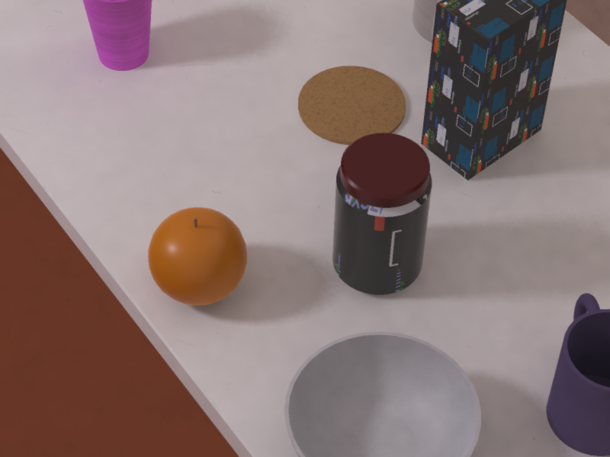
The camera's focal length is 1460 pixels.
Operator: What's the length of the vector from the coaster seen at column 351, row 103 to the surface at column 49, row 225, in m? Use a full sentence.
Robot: Measured point to point, the coaster seen at column 351, row 103 and the surface at column 49, row 225 are 0.99 metres apart.
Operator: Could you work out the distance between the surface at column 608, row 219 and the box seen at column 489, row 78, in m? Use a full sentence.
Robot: Measured point to point, the surface at column 608, row 219 and the box seen at column 489, row 78 are 0.17 metres apart.
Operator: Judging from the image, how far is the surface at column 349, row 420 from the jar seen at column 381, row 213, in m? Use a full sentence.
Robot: The direct distance between the surface at column 349, row 420 and the jar seen at column 381, row 213 works out to 0.16 metres.
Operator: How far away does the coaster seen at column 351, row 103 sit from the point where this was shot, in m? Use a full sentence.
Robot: The camera sees the coaster seen at column 351, row 103 at a depth of 1.34 metres.
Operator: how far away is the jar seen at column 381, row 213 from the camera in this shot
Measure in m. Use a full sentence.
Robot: Measured from the camera, the jar seen at column 381, row 213 is 1.12 metres away.
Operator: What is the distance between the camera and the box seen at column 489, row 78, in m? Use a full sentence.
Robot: Relative to the camera, the box seen at column 489, row 78 sits at a depth of 1.20 metres.
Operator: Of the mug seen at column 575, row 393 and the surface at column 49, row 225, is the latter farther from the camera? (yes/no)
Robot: Yes
